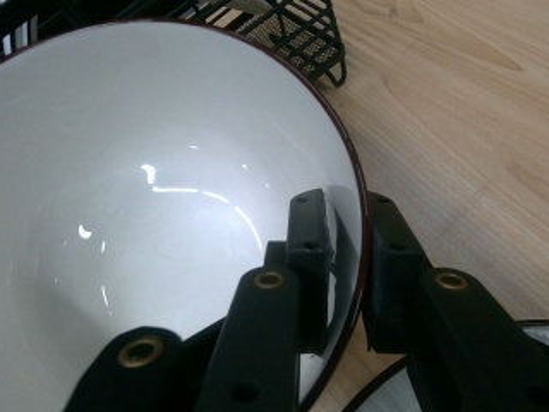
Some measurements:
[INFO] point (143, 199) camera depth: 7.0 inches.
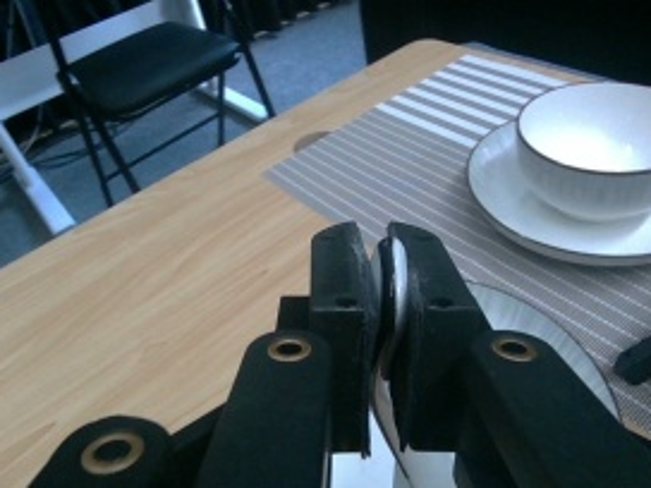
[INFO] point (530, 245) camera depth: 13.5 inches.
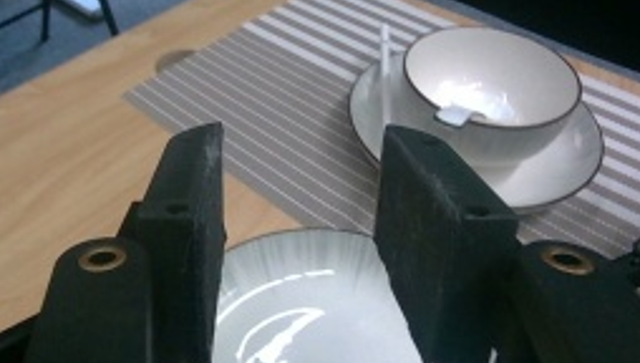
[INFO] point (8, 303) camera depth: 12.3 inches.
